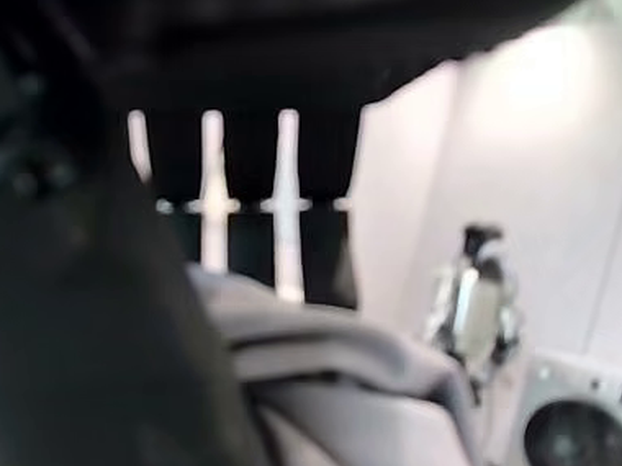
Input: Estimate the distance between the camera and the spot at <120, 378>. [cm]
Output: The spot at <120, 378> appears at a camera distance of 6.3 cm.
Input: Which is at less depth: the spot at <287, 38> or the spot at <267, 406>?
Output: Of the spot at <287, 38> and the spot at <267, 406>, nearest the camera position is the spot at <287, 38>.
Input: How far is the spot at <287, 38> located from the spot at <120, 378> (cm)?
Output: The estimated distance from the spot at <120, 378> to the spot at <287, 38> is 4.9 cm.
